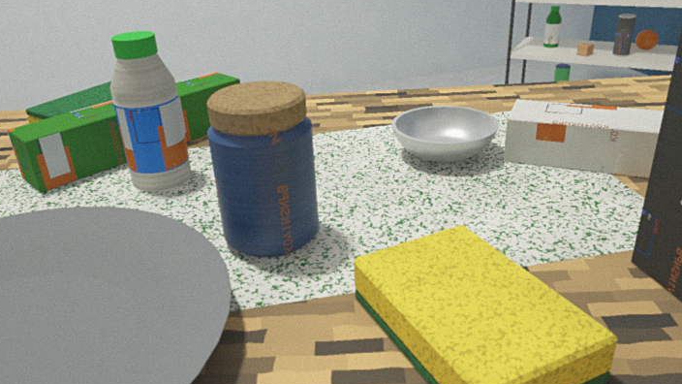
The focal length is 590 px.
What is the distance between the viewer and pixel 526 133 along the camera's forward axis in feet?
1.48

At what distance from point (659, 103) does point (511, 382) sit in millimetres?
439

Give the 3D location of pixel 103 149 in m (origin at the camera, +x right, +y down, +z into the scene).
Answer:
(-0.194, -0.034, 0.481)

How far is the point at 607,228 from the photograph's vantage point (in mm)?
374

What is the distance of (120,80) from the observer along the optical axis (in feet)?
1.37

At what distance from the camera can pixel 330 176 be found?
1.504 ft

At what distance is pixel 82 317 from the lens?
1.019 feet

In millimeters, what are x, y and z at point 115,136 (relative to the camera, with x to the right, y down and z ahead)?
(-186, -46, 486)

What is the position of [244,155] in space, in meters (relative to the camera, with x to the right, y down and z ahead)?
(-0.053, -0.020, 0.325)

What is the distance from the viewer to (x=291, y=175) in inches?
13.24

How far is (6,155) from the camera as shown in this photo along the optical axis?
20.85 inches

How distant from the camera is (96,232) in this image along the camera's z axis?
1.206 feet

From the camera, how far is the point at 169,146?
1.444 ft

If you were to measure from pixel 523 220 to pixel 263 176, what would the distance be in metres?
0.17

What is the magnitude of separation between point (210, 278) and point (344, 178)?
0.559 feet
